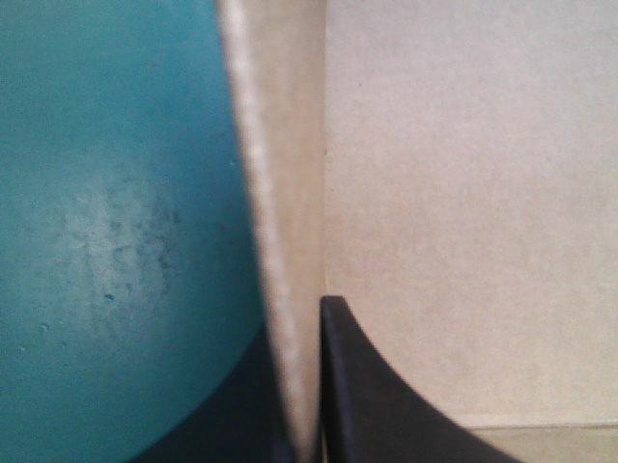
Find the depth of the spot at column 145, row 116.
around 18.3cm
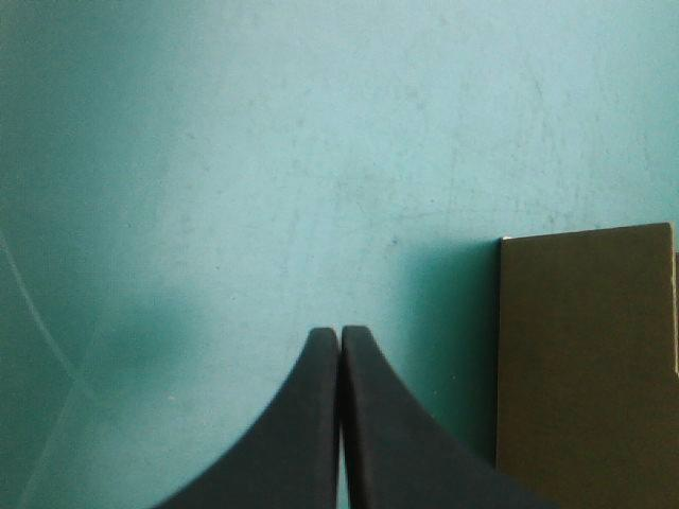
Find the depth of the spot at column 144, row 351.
around 22.3cm
